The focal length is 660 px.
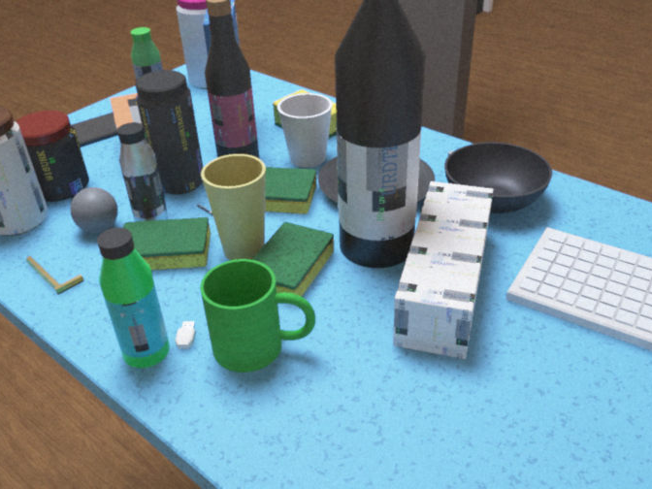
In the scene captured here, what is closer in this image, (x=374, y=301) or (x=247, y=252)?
(x=374, y=301)

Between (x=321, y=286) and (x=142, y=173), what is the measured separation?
0.255m

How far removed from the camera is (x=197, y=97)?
112.6 centimetres

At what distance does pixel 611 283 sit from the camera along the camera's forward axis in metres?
0.696

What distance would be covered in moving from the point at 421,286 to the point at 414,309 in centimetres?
2.4

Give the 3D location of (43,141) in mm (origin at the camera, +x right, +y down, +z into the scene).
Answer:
(-357, -130, 830)

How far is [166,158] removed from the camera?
848mm

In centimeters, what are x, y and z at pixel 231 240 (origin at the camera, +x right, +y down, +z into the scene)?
(-10.7, -0.5, 74.8)

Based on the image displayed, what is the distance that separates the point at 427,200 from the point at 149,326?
1.083 ft

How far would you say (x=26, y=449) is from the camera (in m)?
1.640

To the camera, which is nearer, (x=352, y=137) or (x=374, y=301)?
(x=352, y=137)

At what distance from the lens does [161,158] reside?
850mm

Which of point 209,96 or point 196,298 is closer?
point 196,298

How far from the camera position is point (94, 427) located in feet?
5.539

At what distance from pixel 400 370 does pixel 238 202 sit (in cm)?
24.4

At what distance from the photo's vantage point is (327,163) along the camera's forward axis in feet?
2.973

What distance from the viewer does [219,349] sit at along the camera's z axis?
0.629 m
